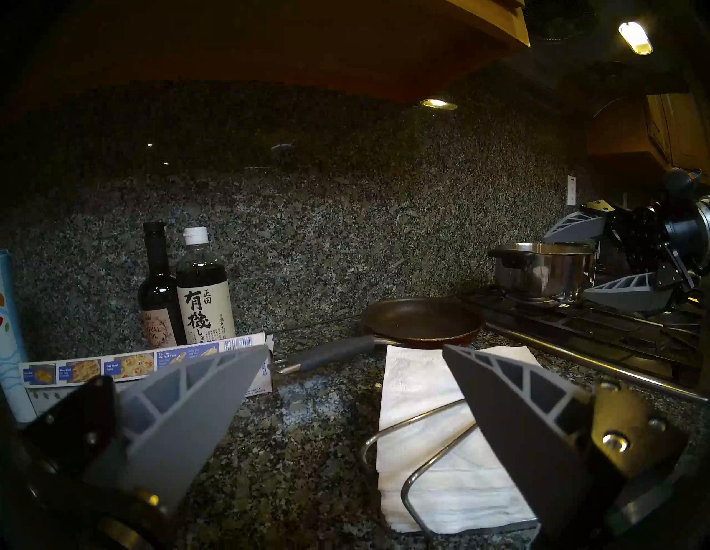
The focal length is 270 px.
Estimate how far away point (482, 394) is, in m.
0.081
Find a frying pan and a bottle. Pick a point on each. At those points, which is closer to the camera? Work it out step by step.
Frying pan: pixel (425, 323), depth ~ 48.7 cm
Bottle: pixel (203, 287), depth ~ 33.7 cm
Compare the depths: 33.7 < 48.7
Closer to the camera: bottle
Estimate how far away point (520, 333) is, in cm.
43.3
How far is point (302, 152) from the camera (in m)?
0.477
